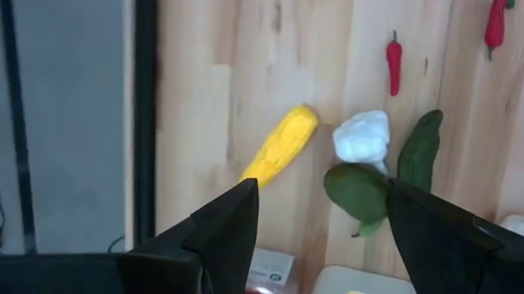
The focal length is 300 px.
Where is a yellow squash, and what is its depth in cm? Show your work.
Position in the image: (288, 138)
Opposite edges: (266, 137), (292, 159)
Size in pixels = √((292 - 266)² + (159 - 137)²) = 34 px
Actual size ≈ 3.5 cm
Distance from the camera = focal length × actual size / size in pixels = 300 × 3.5 / 34 = 30.9 cm
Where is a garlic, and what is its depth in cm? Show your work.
Position in the image: (362, 134)
Opposite edges: (334, 139), (388, 143)
Size in pixels = √((388 - 334)² + (143 - 139)²) = 54 px
Actual size ≈ 5.2 cm
Distance from the camera = focal length × actual size / size in pixels = 300 × 5.2 / 54 = 28.9 cm
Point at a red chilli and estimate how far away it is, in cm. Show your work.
Position in the image: (393, 47)
Opposite edges: (393, 30), (393, 95)
Size in pixels = 95 - 30 = 65 px
Actual size ≈ 6.7 cm
Distance from the camera = focal length × actual size / size in pixels = 300 × 6.7 / 65 = 30.9 cm
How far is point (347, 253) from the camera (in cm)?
35.2
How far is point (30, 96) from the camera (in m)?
1.397
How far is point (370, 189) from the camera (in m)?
0.297
